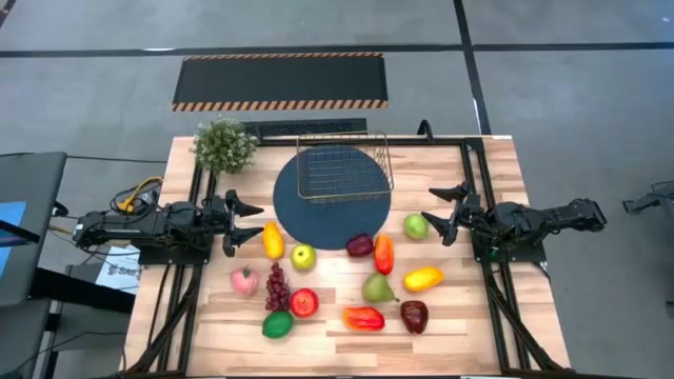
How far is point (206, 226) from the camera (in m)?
0.84
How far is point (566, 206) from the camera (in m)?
0.87
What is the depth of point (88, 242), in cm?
89.1
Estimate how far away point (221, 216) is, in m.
0.82
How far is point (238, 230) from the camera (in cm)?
84.3
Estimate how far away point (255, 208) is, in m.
0.90
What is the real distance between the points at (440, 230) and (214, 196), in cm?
58.5
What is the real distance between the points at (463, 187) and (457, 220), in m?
0.09
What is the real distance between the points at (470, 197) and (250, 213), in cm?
57.0
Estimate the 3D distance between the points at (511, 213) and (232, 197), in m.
0.69
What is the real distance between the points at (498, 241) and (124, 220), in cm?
98.4
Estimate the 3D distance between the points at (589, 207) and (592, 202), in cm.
8.3
